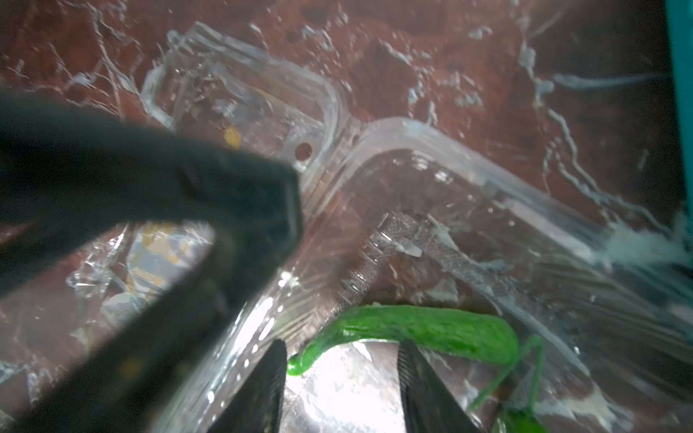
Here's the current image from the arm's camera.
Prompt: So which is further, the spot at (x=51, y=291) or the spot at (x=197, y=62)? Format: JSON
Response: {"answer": "spot at (x=51, y=291)"}

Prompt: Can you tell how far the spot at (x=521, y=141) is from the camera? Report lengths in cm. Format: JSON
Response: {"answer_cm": 11}

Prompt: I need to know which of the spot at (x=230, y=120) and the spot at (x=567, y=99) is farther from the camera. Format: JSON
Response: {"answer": "spot at (x=230, y=120)"}

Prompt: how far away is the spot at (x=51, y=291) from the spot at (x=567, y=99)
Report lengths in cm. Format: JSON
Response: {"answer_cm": 33}

